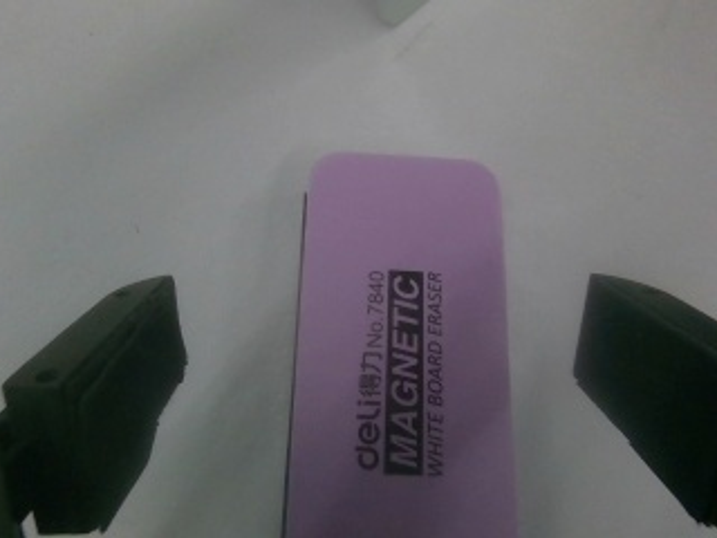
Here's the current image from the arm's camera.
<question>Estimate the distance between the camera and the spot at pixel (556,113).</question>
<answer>Maybe 16.9 centimetres.</answer>
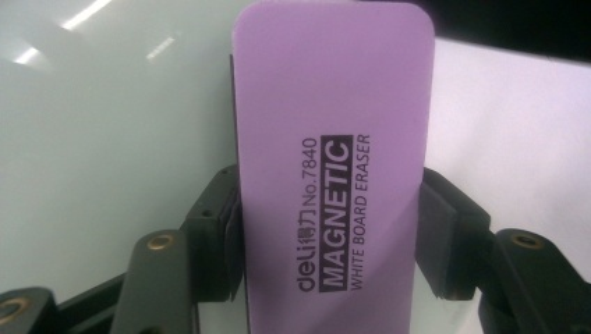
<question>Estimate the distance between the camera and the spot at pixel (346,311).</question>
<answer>Maybe 8.9 centimetres.</answer>
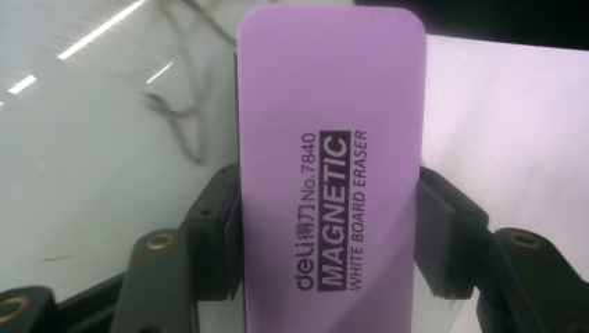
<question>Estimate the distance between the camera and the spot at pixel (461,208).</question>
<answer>Maybe 7.0 centimetres.</answer>
